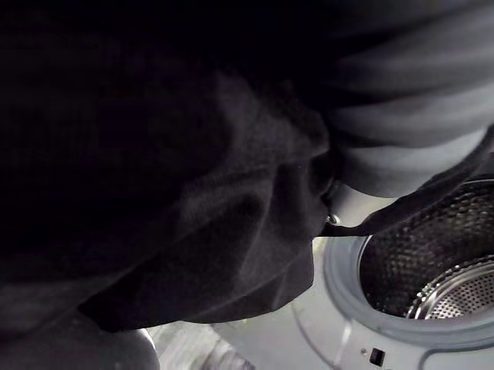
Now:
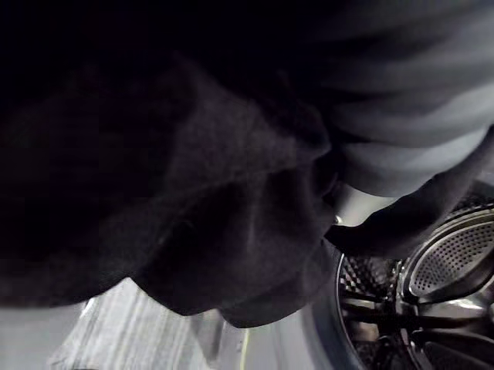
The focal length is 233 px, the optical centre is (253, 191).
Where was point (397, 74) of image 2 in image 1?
on the gripper
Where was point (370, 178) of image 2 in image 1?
on the gripper
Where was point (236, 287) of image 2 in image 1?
on the gripper
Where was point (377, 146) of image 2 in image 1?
on the gripper
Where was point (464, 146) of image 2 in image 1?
on the gripper
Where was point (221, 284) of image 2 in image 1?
on the gripper
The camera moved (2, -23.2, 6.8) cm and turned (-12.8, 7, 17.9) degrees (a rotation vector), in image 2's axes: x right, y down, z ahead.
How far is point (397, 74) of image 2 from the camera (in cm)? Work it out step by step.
Same point in image 1: it moves with the camera, so can't triangulate
Depth ~ 5.2 cm
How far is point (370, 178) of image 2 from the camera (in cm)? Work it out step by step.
Same point in image 1: it moves with the camera, so can't triangulate
Depth ~ 7.2 cm
